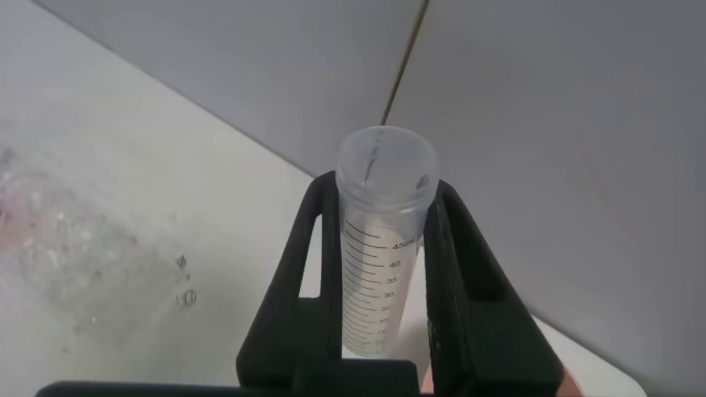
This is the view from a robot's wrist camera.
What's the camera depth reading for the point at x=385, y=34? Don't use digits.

twenty-four centimetres

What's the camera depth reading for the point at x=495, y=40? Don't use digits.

twenty-one centimetres

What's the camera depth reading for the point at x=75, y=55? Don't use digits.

forty-eight centimetres

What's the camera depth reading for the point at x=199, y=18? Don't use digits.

thirty-four centimetres

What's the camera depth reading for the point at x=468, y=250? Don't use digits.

nine centimetres

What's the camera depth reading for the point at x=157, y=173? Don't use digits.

forty-two centimetres

